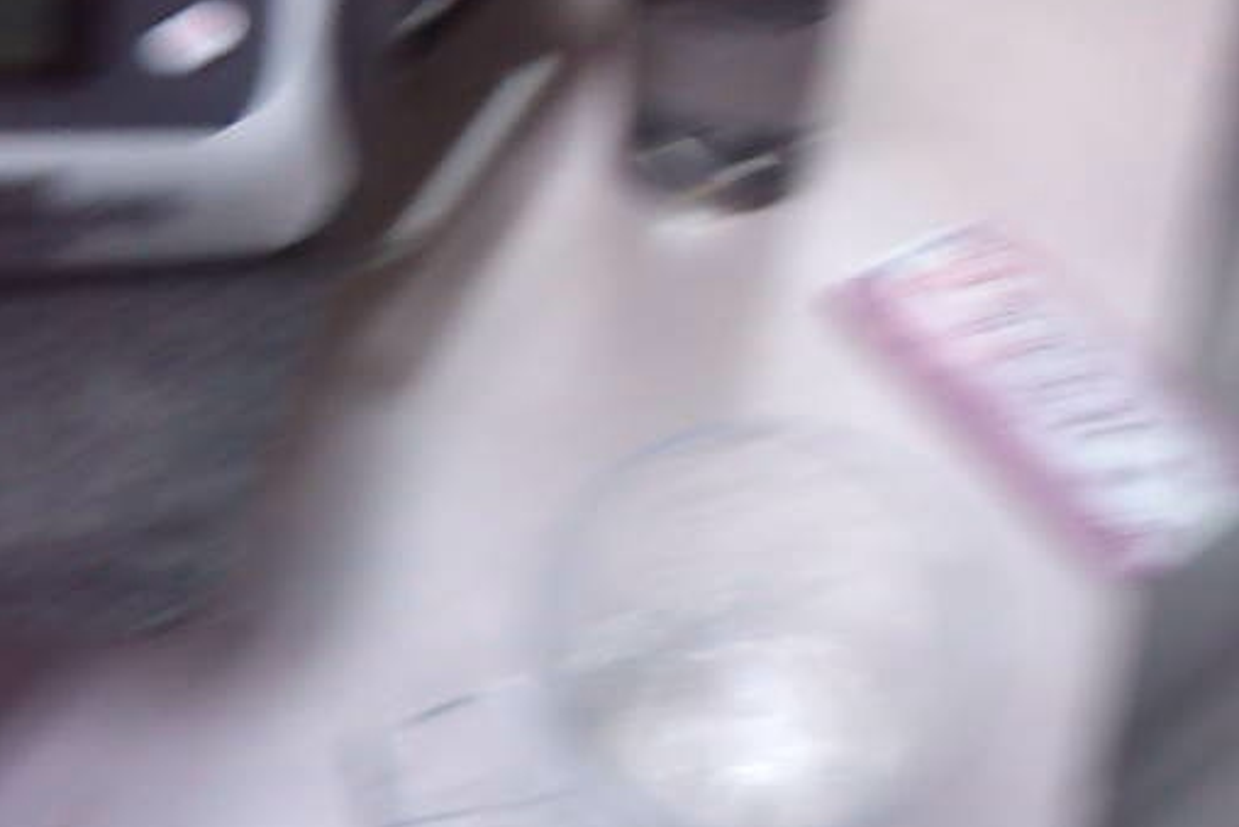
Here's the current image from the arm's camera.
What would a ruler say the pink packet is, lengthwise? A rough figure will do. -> about 0.13m
